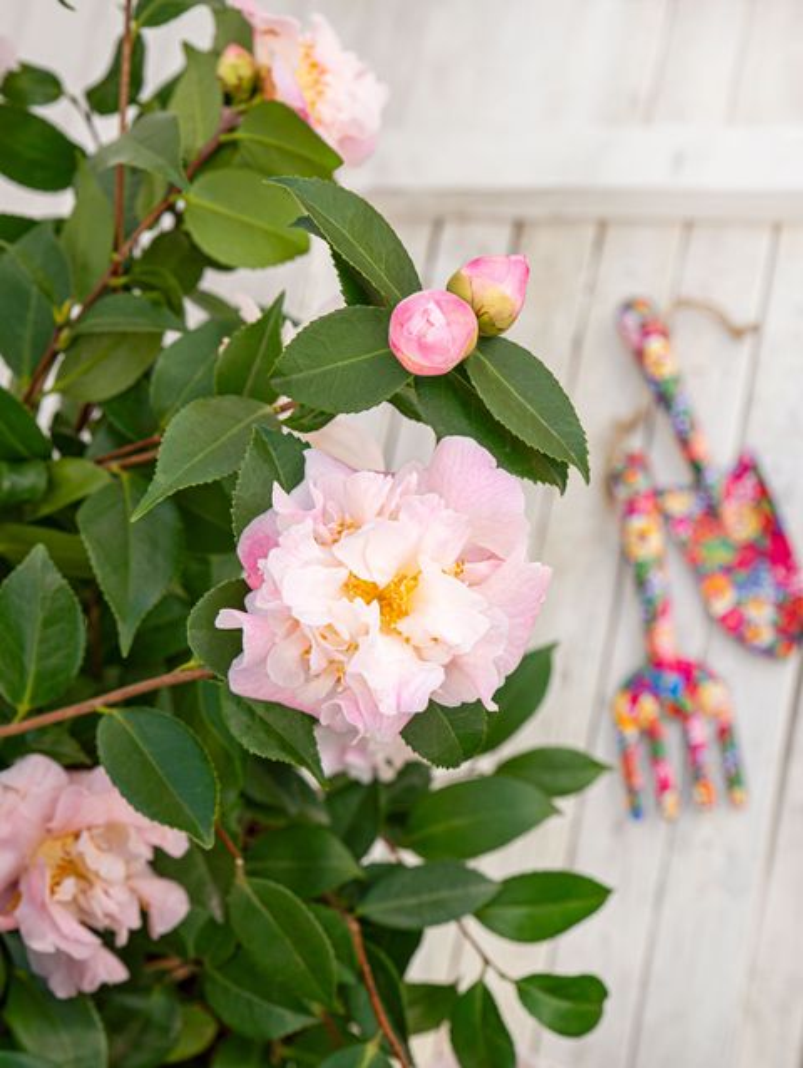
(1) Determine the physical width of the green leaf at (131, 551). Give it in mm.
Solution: Around 36 millimetres, I'd say.
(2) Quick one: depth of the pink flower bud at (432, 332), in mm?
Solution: Close to 722 millimetres.
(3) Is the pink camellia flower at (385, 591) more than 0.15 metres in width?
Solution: no
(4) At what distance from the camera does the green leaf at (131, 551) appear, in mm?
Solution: Depth: 869 millimetres.
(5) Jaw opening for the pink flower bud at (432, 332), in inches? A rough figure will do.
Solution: I'd put it at 1 inch.
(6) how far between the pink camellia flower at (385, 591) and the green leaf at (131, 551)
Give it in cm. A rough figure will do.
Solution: Estimated: 18 centimetres.
